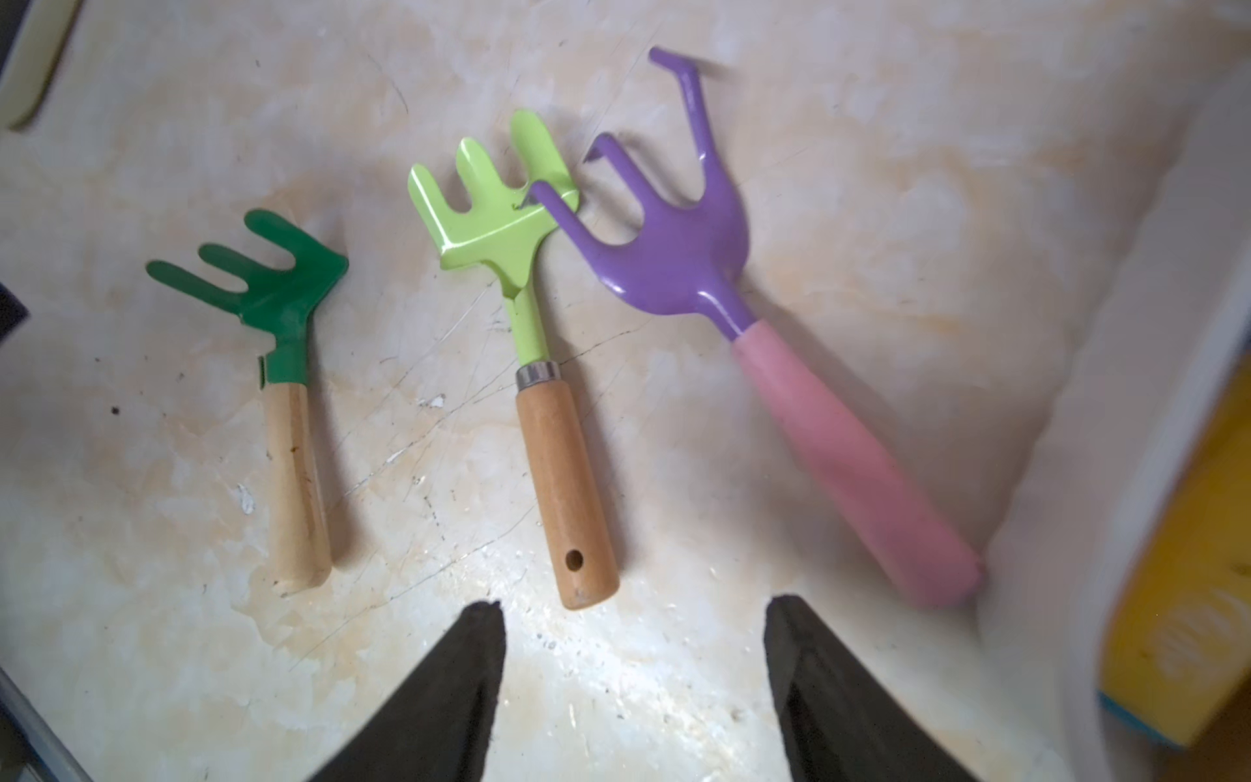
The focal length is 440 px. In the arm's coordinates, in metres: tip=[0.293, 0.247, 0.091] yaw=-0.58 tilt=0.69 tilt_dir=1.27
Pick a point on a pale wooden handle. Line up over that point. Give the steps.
Pale wooden handle: at (580, 547)
Spot straight below the gripper: (676, 565)
Error right in the picture ~ -0.031 m
Error up in the picture ~ 0.009 m
Picture right, in the arm's axes = (cos(yaw), sin(yaw)) = (cos(-0.58), sin(-0.58)) = (0.836, -0.548)
Picture up, in the arm's axes = (-sin(yaw), cos(yaw)) = (0.548, 0.836)
Move = error right * picture right + error up * picture up = -0.031 * (0.836, -0.548) + 0.009 * (0.548, 0.836) = (-0.021, 0.025) m
New position = tip + move = (0.293, 0.247) + (-0.021, 0.025) = (0.272, 0.272) m
Length of the move = sqrt((-0.021)**2 + 0.025**2) = 0.033 m
Already lined up (within 0.02 m)? 0.033 >= 0.02, so no
